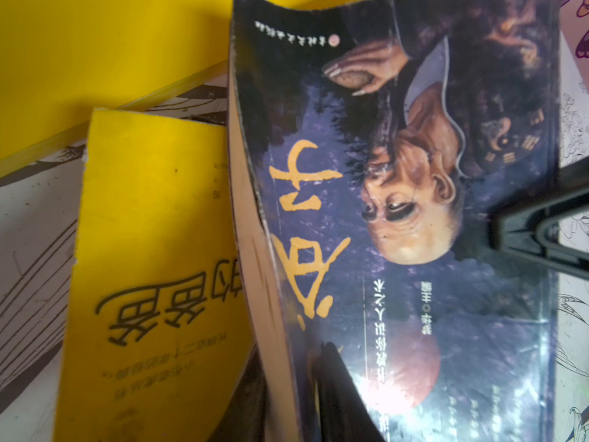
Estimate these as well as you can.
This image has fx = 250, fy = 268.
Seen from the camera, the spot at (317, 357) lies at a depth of 0.08 metres.
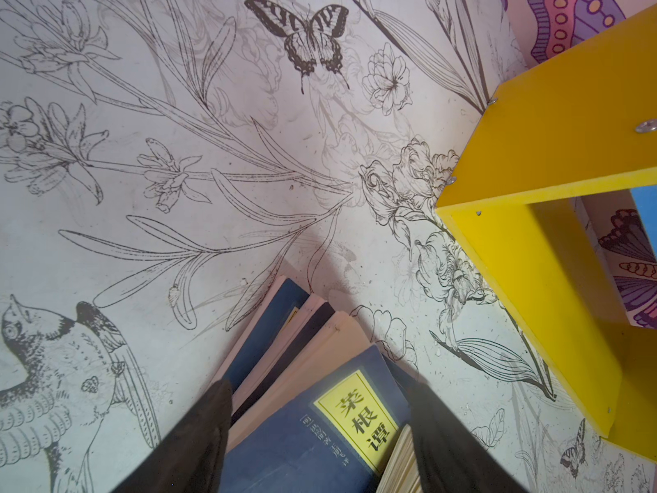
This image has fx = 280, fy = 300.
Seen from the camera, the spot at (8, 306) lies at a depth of 0.13 metres.
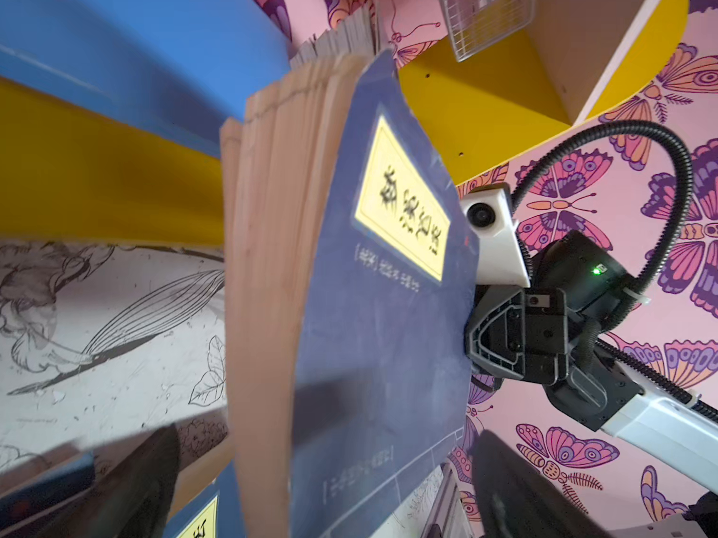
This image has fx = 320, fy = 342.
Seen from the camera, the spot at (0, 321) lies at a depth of 0.17 metres.
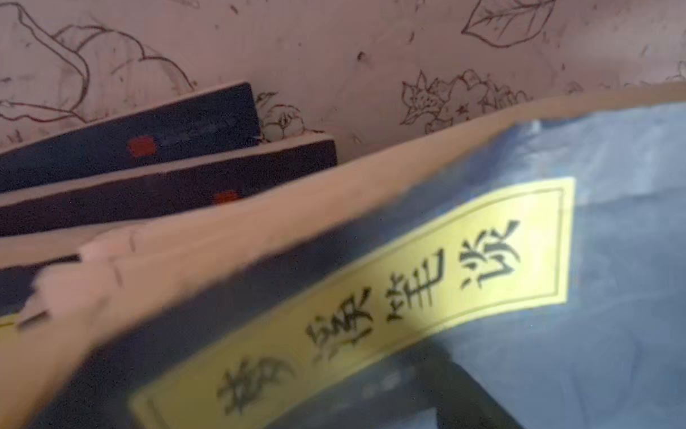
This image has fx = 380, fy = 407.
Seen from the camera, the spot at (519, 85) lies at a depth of 0.16 metres.
